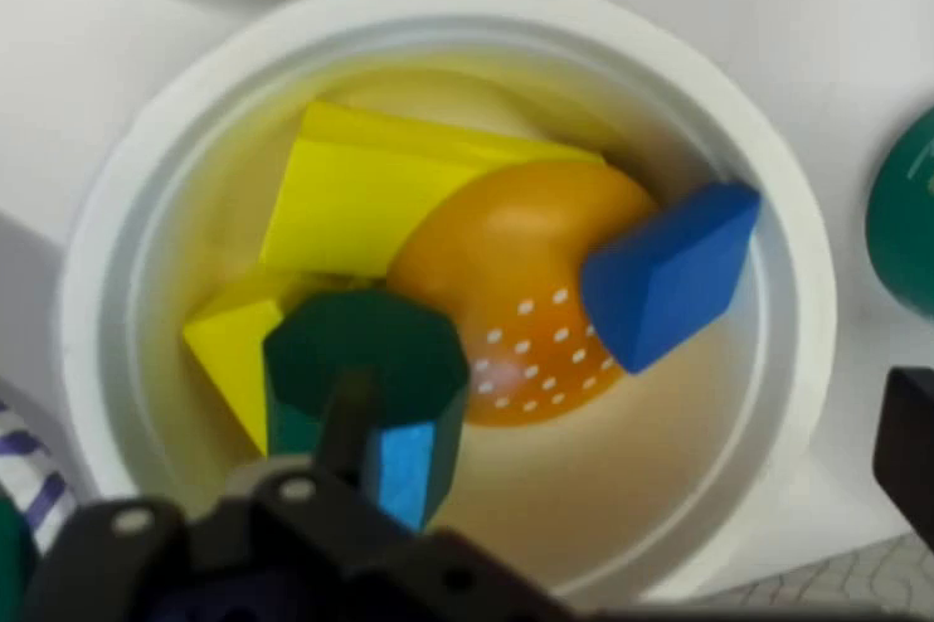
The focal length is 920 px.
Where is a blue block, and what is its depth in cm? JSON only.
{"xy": [674, 273], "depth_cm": 18.0}
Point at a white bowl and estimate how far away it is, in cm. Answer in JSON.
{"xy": [611, 489], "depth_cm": 21.9}
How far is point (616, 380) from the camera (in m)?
0.217
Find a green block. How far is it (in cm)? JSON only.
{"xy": [384, 336], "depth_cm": 17.9}
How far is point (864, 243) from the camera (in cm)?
25.4
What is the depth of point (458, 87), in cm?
19.9
